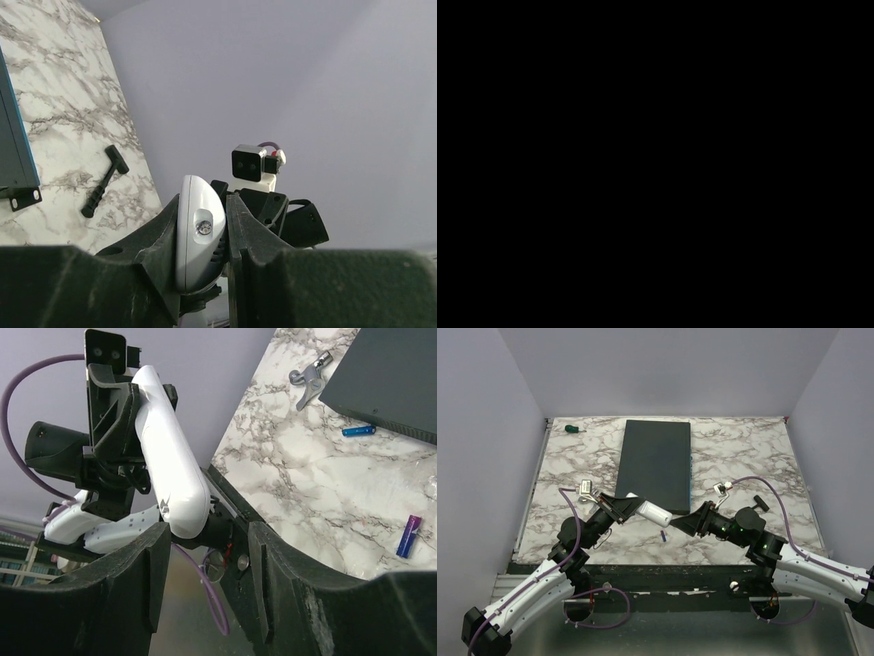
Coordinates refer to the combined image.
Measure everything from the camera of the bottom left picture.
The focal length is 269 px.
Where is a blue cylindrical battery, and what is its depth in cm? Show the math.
Pixel: (358, 431)
Edge pixels: (342, 433), (376, 429)
Apparent size = √((376 − 342)² + (433 − 429)²) = 34 px
Actual size ≈ 4.2 cm
Depth = focal length × actual size / apparent size = 269 × 4.2 / 34 = 33.2 cm
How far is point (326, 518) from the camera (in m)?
0.361
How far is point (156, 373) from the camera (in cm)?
20.6
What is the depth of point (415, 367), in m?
0.272
